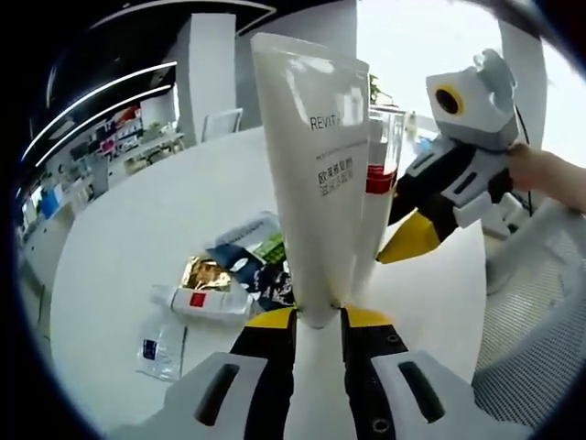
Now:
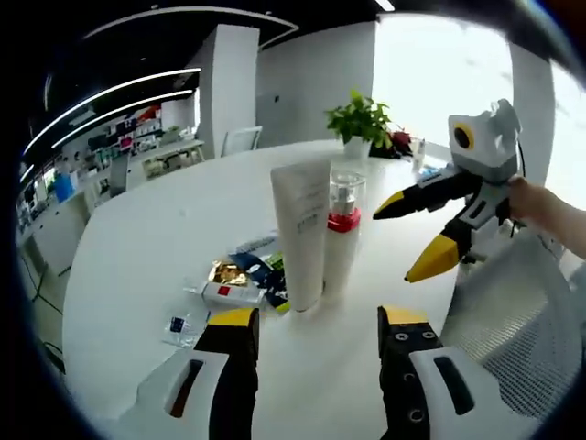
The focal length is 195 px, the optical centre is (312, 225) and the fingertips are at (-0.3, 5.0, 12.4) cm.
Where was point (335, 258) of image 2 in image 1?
[365, 233]
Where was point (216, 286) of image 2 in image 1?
[187, 295]
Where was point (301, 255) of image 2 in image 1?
[322, 230]
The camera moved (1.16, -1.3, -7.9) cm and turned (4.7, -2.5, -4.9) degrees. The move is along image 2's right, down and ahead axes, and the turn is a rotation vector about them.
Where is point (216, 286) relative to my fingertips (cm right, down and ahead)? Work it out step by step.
In image 1: (187, 295)
Lens distortion: too large to triangulate
Depth by eye ≈ 22.3 cm
Right of the camera ≈ -12.6 cm
Down from the camera ≈ 8.0 cm
From the fingertips = (right, down, depth) - fingertips = (-12.6, 8.0, 22.3) - (-0.3, 5.0, 12.4) = (-12.3, 3.0, 9.9) cm
Between the fingers? no
